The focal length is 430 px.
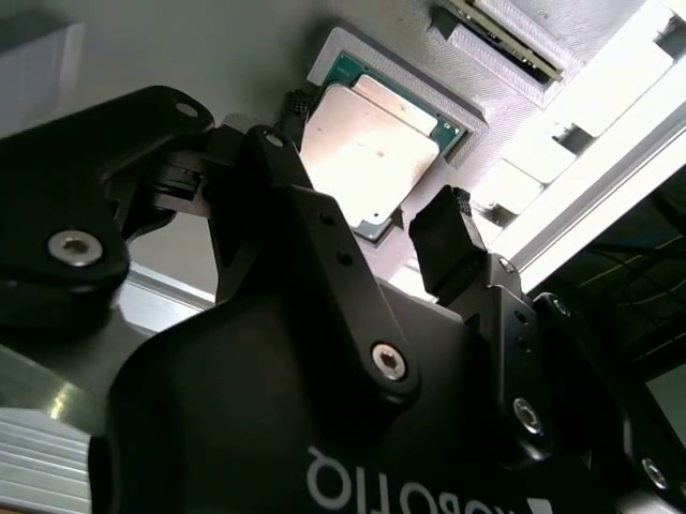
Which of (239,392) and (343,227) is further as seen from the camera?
(343,227)

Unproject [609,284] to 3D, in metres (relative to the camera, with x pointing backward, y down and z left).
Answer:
(-1.280, 0.087, -0.817)

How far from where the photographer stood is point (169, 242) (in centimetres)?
18.4

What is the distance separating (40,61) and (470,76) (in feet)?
0.429

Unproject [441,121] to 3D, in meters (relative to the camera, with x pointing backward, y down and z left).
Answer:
(-0.137, -0.043, -0.032)

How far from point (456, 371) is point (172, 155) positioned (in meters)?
0.079

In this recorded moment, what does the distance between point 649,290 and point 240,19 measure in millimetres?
1537

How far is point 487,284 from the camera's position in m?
0.111

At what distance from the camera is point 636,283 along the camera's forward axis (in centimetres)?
127.6

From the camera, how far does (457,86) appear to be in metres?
0.139

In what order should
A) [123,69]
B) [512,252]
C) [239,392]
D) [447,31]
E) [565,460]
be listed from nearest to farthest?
[239,392] → [565,460] → [447,31] → [123,69] → [512,252]

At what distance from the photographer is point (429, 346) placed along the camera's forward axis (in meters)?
0.087

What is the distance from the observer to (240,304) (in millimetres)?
74

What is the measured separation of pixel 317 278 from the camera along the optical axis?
7.8cm

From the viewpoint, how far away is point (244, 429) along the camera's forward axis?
0.058 metres

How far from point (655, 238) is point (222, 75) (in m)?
1.345

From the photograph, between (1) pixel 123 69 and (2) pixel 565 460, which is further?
(1) pixel 123 69

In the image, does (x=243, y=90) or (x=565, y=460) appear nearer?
(x=565, y=460)

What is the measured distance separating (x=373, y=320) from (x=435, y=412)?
0.020 metres

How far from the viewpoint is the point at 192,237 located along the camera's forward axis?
18.2cm

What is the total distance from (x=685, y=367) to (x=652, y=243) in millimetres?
350

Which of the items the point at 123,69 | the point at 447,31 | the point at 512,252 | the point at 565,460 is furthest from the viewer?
the point at 512,252

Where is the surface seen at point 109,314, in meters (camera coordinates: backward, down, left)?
(-0.067, 0.009, 0.037)
